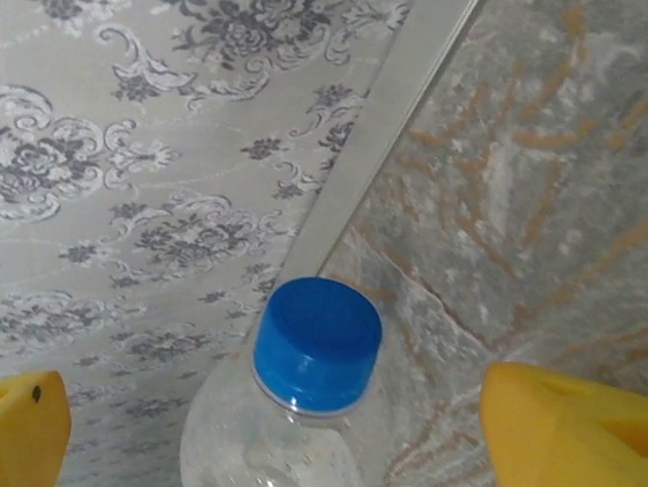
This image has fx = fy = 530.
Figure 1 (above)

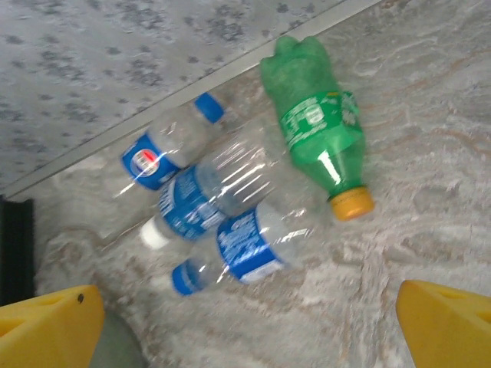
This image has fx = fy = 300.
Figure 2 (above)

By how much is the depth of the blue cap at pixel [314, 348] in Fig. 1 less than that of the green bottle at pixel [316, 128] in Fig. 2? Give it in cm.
10.0

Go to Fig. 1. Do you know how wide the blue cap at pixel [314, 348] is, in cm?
2.9

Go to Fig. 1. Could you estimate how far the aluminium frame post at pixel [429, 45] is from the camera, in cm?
14.0

